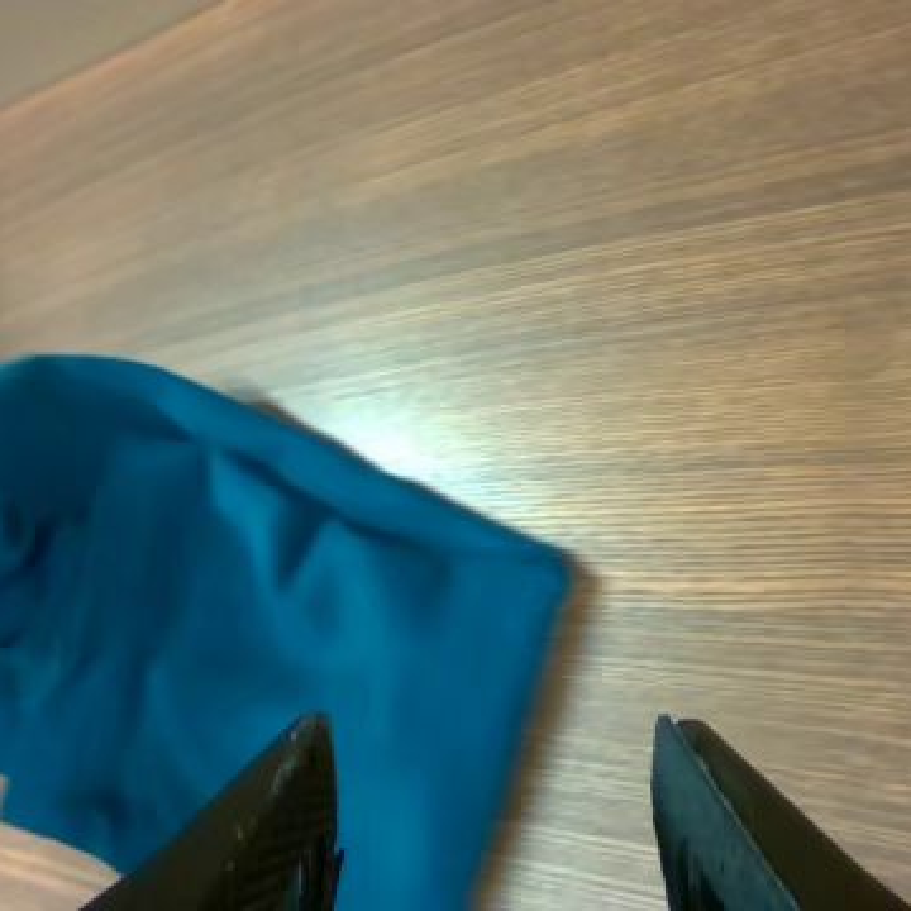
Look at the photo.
Right now, the blue fabric near (61, 570) is 0.445 meters from the gripper tips.
